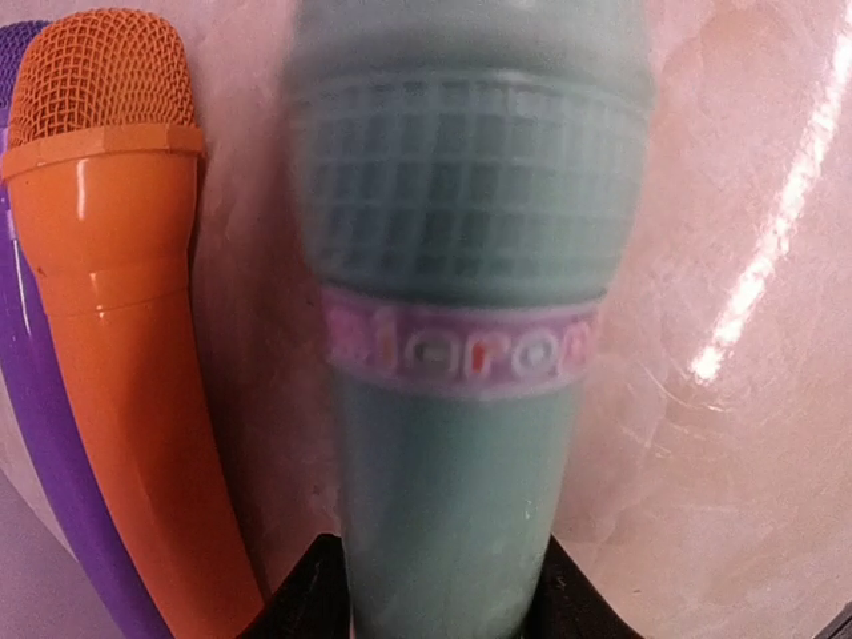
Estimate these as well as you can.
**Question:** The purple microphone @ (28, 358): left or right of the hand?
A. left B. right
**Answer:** A.

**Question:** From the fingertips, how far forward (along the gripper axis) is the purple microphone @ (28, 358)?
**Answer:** 0.019 metres

